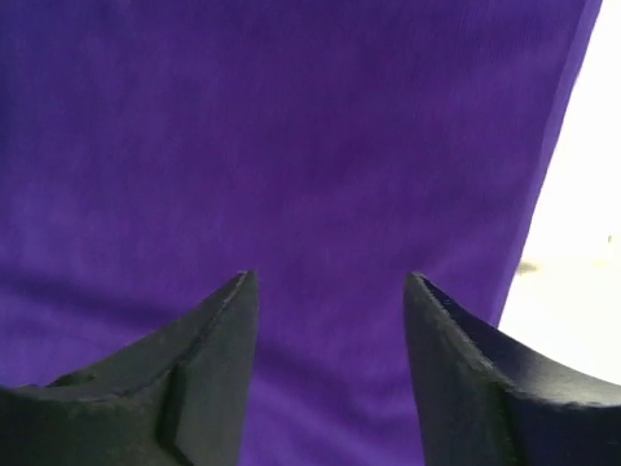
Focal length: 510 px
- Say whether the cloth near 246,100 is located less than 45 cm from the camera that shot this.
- Yes
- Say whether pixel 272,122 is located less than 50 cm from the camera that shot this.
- Yes
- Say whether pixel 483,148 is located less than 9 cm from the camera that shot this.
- No
